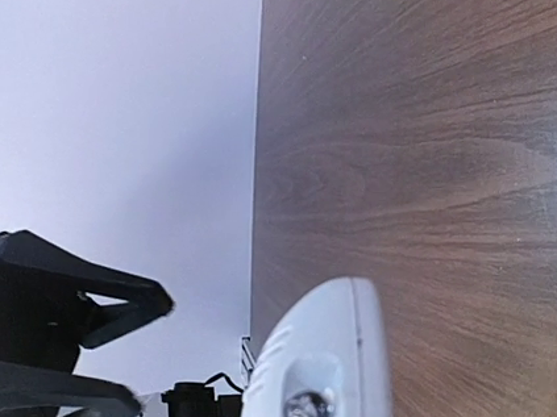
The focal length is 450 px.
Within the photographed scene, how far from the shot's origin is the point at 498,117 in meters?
0.171

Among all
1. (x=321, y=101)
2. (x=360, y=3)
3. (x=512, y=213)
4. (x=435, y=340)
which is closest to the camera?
(x=512, y=213)

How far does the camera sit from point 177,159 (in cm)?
75.7

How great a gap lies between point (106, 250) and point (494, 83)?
69.8 centimetres

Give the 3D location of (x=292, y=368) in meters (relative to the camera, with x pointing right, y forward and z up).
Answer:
(0.002, 0.051, -0.019)

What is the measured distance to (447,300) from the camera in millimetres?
204

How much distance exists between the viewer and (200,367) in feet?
2.564

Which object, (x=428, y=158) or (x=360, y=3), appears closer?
(x=428, y=158)

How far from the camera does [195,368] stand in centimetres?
78.0

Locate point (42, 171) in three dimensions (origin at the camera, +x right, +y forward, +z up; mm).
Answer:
(-412, 707, 66)

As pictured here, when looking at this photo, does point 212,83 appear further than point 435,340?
Yes

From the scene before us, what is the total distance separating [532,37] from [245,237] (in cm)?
66.7

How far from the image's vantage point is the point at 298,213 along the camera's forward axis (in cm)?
47.2

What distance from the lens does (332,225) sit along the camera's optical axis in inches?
14.52

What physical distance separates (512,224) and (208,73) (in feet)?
2.252

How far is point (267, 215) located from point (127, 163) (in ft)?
0.952

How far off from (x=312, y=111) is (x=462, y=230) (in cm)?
26.4

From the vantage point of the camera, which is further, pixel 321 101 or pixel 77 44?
pixel 77 44

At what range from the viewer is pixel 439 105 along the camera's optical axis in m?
0.217

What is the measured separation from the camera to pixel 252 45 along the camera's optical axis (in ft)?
2.550

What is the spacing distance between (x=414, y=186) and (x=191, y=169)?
0.570 metres

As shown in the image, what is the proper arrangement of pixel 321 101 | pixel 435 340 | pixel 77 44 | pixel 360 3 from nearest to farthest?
pixel 435 340, pixel 360 3, pixel 321 101, pixel 77 44

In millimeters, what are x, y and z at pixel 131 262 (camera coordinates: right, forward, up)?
(-257, 746, -93)
